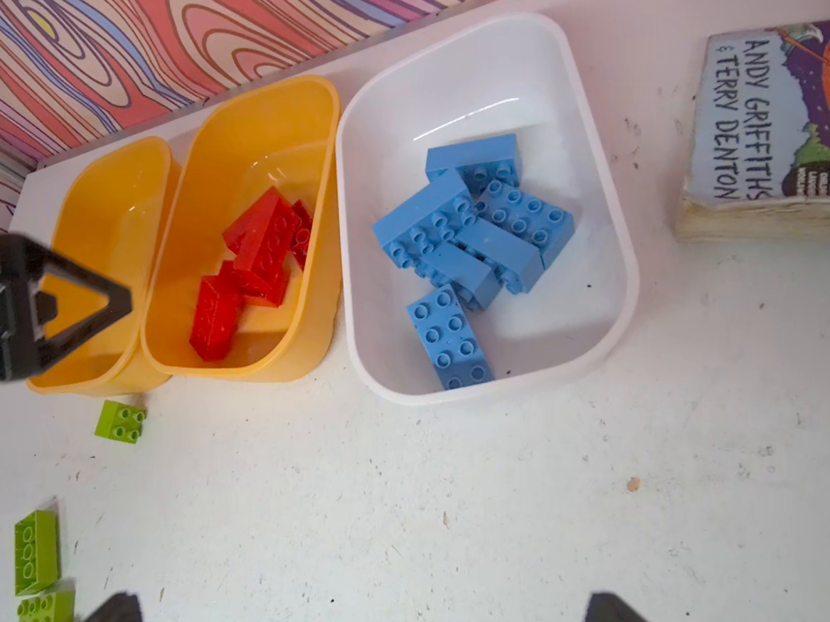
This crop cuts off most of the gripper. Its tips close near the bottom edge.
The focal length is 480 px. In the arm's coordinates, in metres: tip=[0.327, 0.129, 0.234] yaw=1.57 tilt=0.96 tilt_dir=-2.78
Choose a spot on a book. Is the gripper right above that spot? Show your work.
Book: pixel (798, 167)
Spot straight below the gripper: (522, 582)
Gap right in the picture ≈ 0.171 m
Gap up in the picture ≈ 0.190 m
Picture right, in the arm's axes = (cos(yaw), sin(yaw)) = (cos(1.57), sin(1.57)) = (0.001, 1.000)
Picture up, in the arm's axes = (-sin(yaw), cos(yaw)) = (-1.000, 0.001)
Move = gap right * picture right + gap up * picture up = 0.171 * (0.001, 1.000) + 0.190 * (-1.000, 0.001) = (-0.190, 0.171) m
Target = tip + move = (0.327, 0.129) + (-0.190, 0.171) = (0.137, 0.300) m
Distance to move = sqrt((-0.190)^2 + 0.171^2) = 0.256 m
Lined up (within 0.02 m)? 0.256 >= 0.02, so no
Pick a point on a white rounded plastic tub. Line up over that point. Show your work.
White rounded plastic tub: pixel (494, 81)
Spot straight below the gripper: (522, 582)
Gap right in the picture ≈ 0.029 m (measured in the arm's xy plane; from this camera angle, the point appears left of the landing spot)
Gap up in the picture ≈ 0.325 m
Picture right, in the arm's axes = (cos(yaw), sin(yaw)) = (cos(1.57), sin(1.57)) = (0.001, 1.000)
Picture up, in the arm's axes = (-sin(yaw), cos(yaw)) = (-1.000, 0.001)
Move = gap right * picture right + gap up * picture up = 0.029 * (0.001, 1.000) + 0.325 * (-1.000, 0.001) = (-0.325, 0.029) m
Target = tip + move = (0.327, 0.129) + (-0.325, 0.029) = (0.002, 0.158) m
Distance to move = sqrt((-0.325)^2 + 0.029^2) = 0.326 m
Lined up before moving (within 0.02 m)? 0.326 >= 0.02, so no
